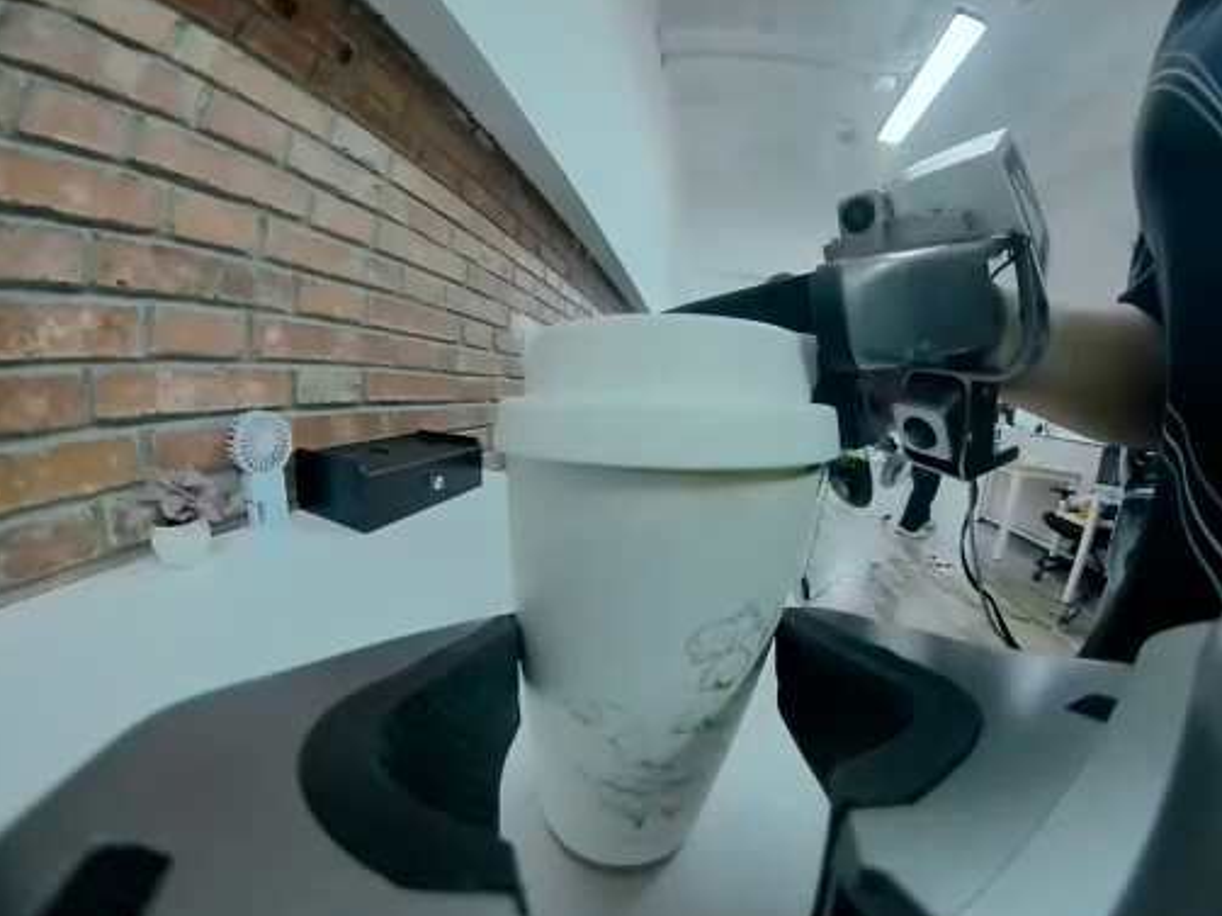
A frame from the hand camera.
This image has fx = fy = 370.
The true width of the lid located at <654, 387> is 0.024 meters.
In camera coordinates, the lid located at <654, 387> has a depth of 0.055 meters.
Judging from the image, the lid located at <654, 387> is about 0.051 meters long.
